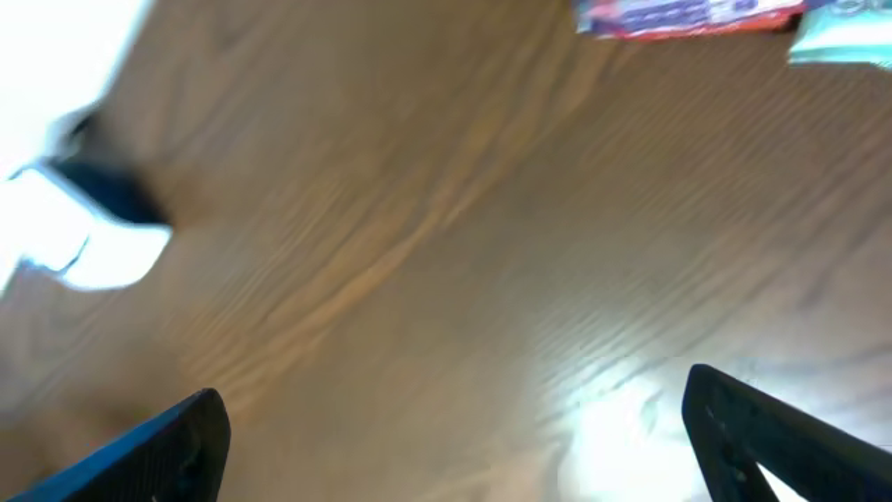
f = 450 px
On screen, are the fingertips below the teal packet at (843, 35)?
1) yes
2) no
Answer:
1
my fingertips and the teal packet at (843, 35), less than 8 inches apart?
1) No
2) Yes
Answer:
1
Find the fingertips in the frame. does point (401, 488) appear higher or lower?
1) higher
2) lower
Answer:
2
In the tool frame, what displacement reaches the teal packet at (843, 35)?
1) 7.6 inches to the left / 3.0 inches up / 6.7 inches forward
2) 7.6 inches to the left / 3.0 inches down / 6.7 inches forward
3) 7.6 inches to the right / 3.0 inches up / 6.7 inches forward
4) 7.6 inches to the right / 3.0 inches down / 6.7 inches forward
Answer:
3
